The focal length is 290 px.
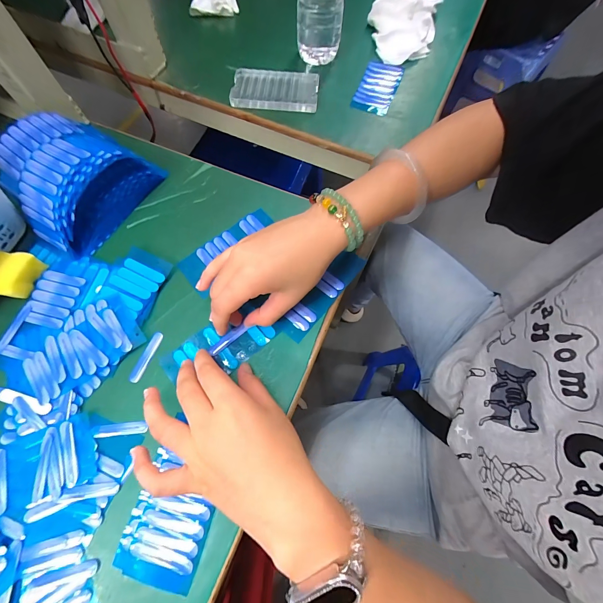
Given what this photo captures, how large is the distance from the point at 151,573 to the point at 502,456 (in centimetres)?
30.4

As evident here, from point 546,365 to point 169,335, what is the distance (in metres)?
0.342

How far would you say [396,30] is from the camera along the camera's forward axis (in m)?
0.470

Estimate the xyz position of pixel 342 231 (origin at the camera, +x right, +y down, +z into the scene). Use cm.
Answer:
(3.5, -6.0, 24.5)

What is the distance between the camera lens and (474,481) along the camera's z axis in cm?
29.0

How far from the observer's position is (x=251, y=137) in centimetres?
45.0

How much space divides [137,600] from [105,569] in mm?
34

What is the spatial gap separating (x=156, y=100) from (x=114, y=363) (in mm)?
446

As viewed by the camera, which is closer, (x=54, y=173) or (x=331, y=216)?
(x=331, y=216)

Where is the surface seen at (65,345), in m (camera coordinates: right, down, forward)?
(-0.229, 0.043, 0.282)

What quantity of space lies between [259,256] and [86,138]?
0.260m

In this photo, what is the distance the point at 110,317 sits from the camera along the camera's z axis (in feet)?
0.957

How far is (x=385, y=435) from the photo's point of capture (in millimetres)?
446

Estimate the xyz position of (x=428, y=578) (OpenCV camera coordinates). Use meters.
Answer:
(0.095, 0.208, 0.217)

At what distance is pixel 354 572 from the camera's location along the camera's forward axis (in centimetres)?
17.3

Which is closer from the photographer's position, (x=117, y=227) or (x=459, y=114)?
(x=459, y=114)

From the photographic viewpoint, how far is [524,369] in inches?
10.51

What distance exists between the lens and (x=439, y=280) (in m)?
0.523

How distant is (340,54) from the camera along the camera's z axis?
0.477 m

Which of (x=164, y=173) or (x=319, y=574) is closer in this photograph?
(x=319, y=574)

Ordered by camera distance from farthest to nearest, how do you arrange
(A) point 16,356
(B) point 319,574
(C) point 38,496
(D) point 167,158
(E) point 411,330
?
(E) point 411,330, (D) point 167,158, (A) point 16,356, (C) point 38,496, (B) point 319,574

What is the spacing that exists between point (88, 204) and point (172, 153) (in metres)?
0.131

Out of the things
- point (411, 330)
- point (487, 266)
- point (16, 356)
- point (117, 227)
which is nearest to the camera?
point (16, 356)
